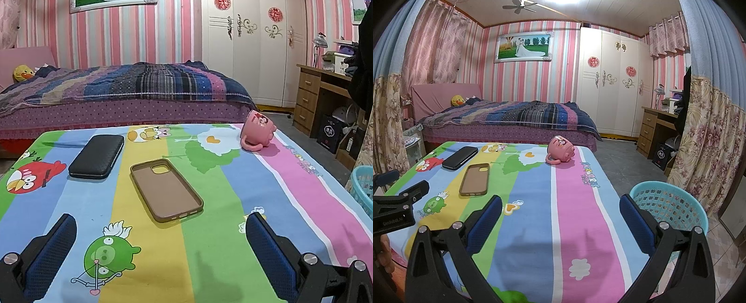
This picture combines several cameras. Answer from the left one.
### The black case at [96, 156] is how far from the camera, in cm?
38.6 centimetres from the camera.

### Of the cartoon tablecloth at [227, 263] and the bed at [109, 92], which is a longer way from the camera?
My answer is the bed.

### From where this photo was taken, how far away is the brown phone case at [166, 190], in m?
About 0.326 metres.

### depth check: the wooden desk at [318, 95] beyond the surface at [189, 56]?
nope

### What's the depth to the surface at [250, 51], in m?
Approximately 2.390 metres.

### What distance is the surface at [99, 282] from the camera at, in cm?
I'd say 17.7 centimetres.

